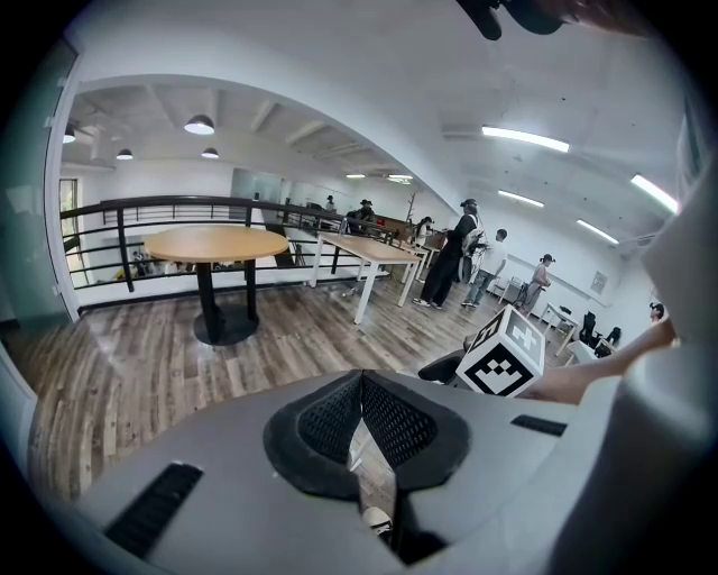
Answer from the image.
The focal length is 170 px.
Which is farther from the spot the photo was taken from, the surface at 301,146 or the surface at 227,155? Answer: The surface at 301,146
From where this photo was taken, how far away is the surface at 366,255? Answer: Approx. 153 cm
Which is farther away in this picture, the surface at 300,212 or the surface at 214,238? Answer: The surface at 300,212
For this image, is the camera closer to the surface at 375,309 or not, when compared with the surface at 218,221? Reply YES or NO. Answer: NO
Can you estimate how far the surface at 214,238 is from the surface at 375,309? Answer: Approx. 180 cm
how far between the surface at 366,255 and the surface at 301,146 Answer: Approx. 643 cm
